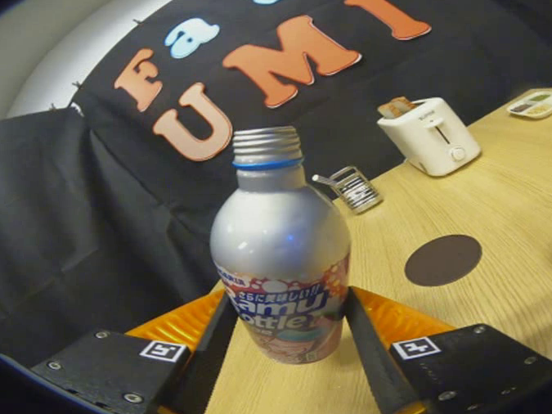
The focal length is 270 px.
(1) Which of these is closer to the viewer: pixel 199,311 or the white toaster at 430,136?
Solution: pixel 199,311
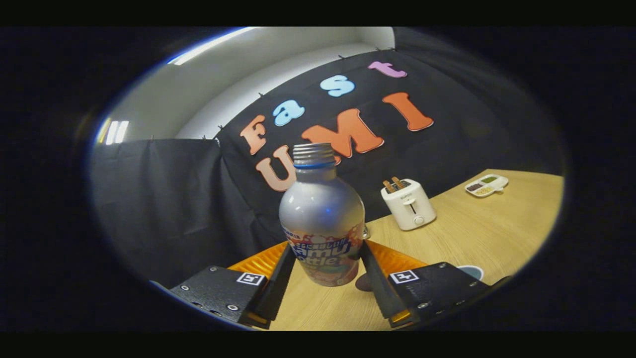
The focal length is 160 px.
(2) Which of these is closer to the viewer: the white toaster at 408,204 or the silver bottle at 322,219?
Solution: the silver bottle
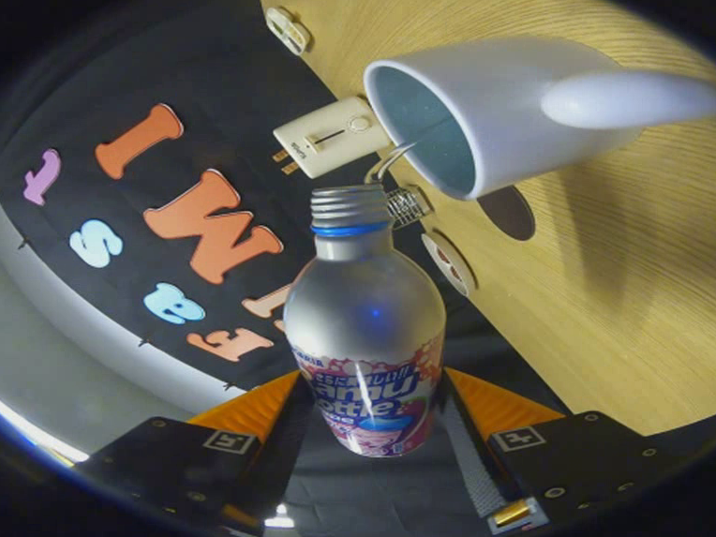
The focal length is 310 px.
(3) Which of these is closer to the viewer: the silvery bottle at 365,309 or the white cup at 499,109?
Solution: the white cup
